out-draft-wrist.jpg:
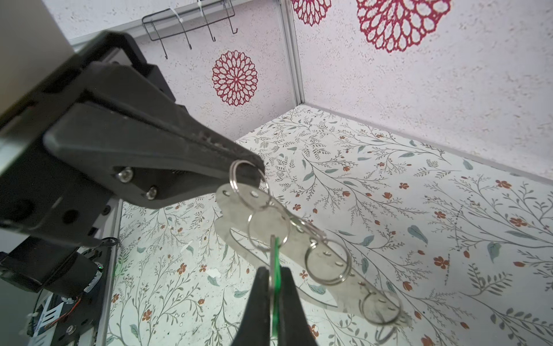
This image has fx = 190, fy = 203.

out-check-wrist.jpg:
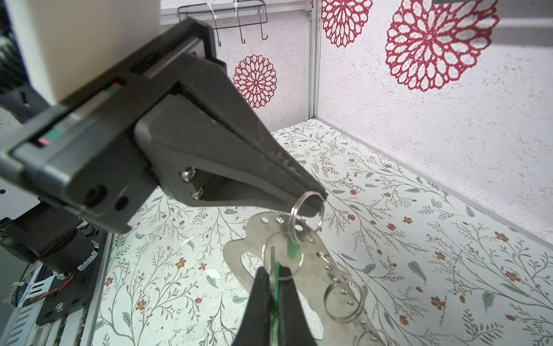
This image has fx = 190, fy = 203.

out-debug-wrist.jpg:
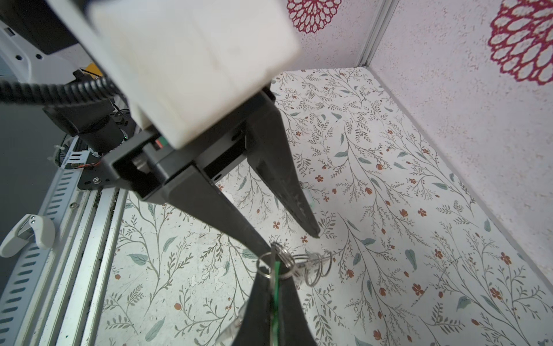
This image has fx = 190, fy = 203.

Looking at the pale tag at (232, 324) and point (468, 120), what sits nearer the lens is the pale tag at (232, 324).
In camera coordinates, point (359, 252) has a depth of 13.4 inches.
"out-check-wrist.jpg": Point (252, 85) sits 27.6 inches from the camera.
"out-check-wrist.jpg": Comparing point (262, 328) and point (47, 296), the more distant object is point (47, 296).
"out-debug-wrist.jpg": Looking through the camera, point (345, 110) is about 21.7 inches away.
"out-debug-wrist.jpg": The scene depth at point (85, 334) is 10.1 inches.
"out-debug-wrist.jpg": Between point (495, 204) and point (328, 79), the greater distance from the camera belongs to point (328, 79).
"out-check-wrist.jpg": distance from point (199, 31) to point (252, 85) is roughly 25.0 inches
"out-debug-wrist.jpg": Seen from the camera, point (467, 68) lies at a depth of 17.4 inches.
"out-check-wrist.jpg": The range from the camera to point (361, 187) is 18.7 inches.
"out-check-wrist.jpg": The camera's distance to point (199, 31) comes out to 4.1 inches.
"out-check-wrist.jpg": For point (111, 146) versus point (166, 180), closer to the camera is point (111, 146).
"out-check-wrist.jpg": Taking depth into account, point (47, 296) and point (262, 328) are 20.1 inches apart.
